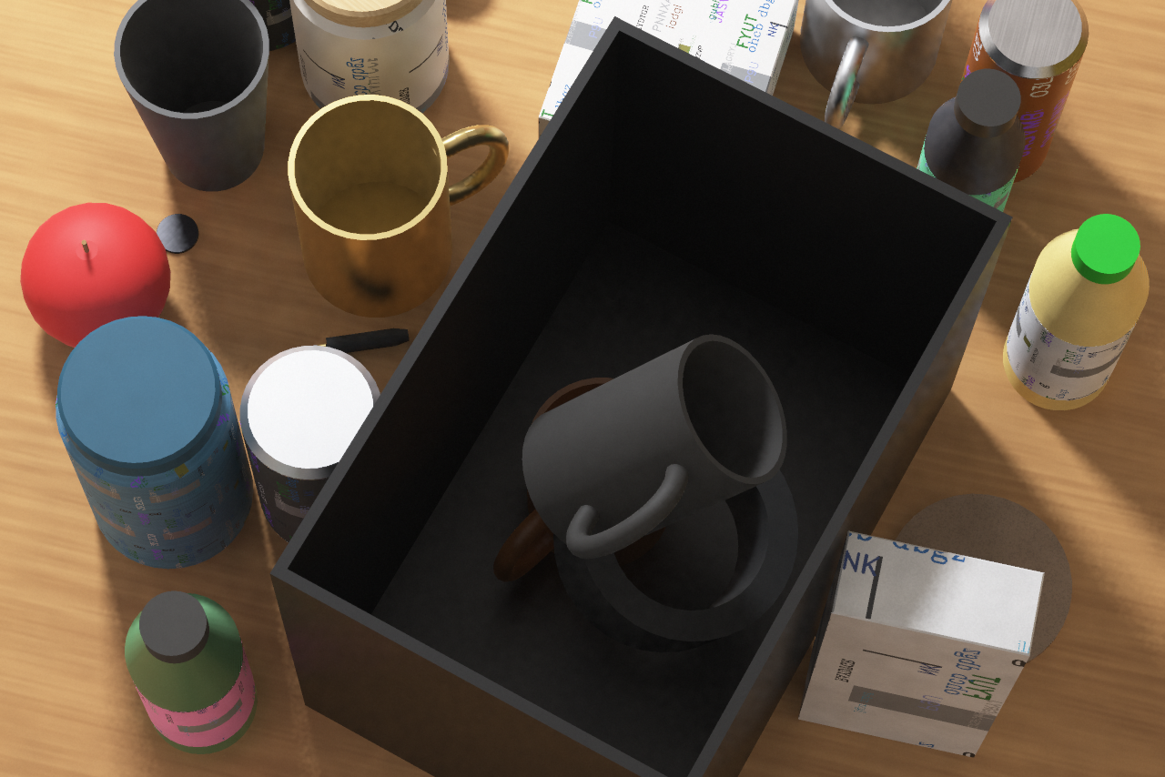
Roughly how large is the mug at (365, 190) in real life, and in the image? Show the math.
Actual size ≈ 9.3 cm
Endpoints: (290, 150), (451, 236)
Size in pixels = √((451 − 290)² + (236 − 150)²) = 183 px
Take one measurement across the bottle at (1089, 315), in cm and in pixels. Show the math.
Actual size ≈ 5.4 cm
Endpoints: (1026, 290), (1131, 332)
Size in pixels = √((1131 − 1026)² + (332 − 290)²) = 113 px
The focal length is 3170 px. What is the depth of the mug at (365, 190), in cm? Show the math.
Distance = focal length × actual size / size in pixels = 3170 × 9.3 / 183 = 161.1 cm
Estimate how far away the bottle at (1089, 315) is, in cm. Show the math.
Distance = focal length × actual size / size in pixels = 3170 × 5.4 / 113 = 151.5 cm
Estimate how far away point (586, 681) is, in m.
1.543
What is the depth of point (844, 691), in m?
1.476
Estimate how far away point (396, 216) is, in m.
1.625
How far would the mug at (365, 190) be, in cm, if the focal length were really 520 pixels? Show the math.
Distance = focal length × actual size / size in pixels = 520 × 9.3 / 183 = 26.4 cm
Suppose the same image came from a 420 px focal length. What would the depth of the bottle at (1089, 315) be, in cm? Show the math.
Distance = focal length × actual size / size in pixels = 420 × 5.4 / 113 = 20.1 cm
